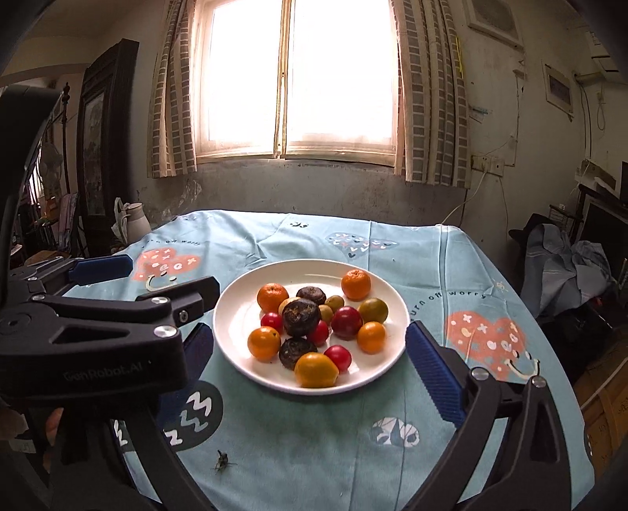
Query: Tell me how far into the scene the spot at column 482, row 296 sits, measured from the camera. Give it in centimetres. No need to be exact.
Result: 34 centimetres
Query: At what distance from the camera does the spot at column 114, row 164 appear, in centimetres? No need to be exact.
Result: 107 centimetres
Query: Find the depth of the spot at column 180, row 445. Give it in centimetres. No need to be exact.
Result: 15 centimetres
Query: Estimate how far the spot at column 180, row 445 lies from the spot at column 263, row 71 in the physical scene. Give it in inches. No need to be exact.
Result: 53 inches
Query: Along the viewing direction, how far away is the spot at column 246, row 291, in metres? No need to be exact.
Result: 0.36 metres
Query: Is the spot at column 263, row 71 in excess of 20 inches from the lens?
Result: Yes
